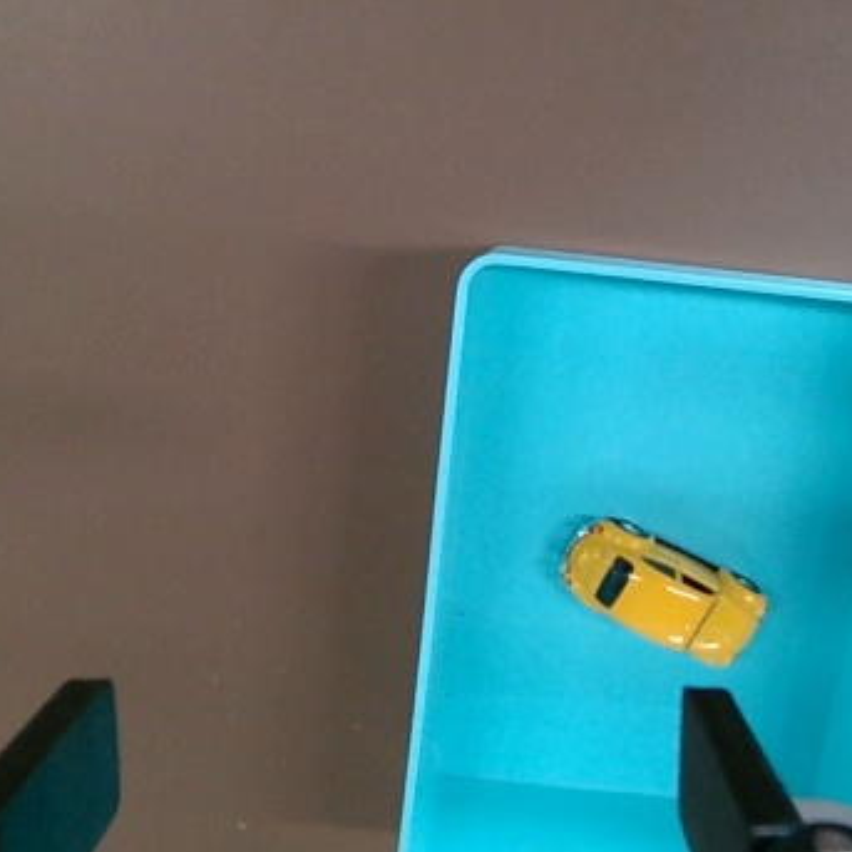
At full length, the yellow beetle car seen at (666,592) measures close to 4 inches.
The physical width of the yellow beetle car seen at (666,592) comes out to 2 inches.
